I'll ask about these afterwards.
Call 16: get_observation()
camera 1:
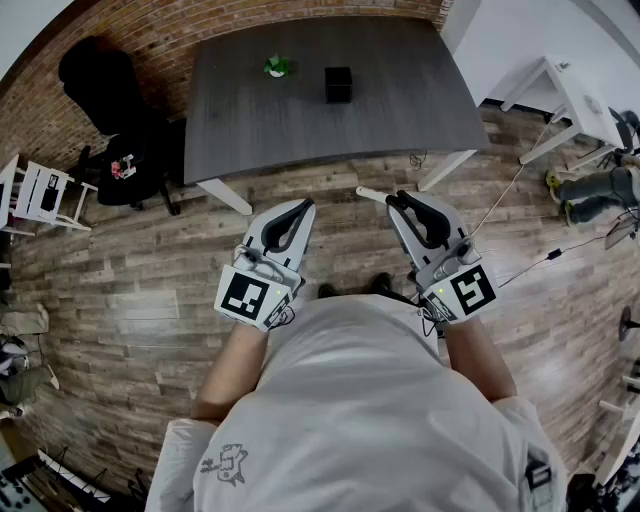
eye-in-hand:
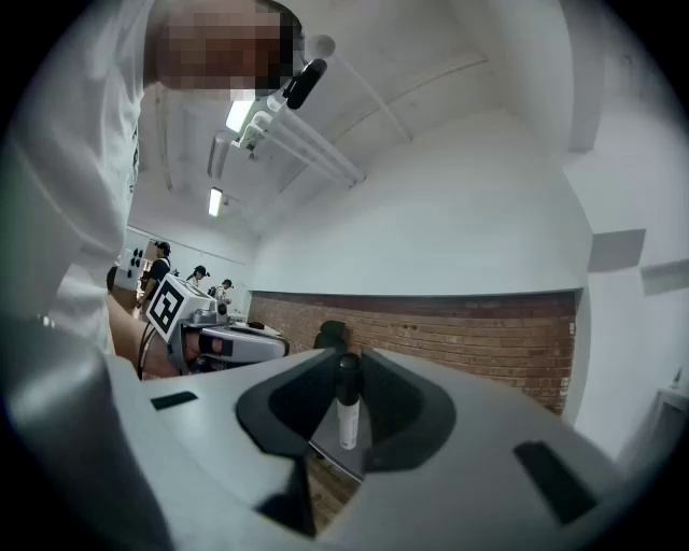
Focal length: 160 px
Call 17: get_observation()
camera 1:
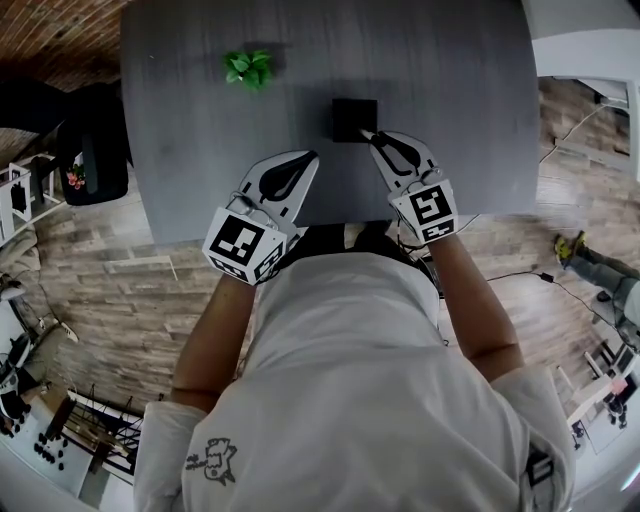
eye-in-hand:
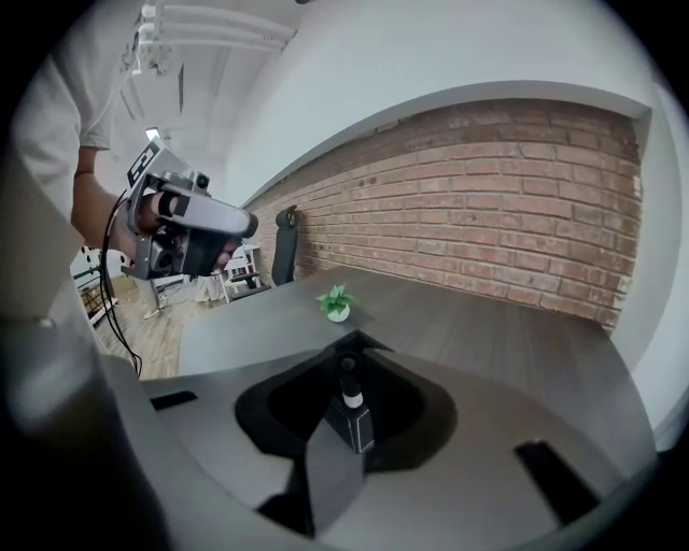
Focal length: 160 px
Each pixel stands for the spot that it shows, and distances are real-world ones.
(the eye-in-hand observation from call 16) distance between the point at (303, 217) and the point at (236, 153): 4.4 ft
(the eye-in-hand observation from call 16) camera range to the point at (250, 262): 11.8 ft
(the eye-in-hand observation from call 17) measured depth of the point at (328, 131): 2.1 ft
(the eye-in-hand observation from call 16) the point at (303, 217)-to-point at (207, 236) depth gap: 1.7 ft
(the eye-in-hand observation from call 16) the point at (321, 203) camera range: 7.3 ft
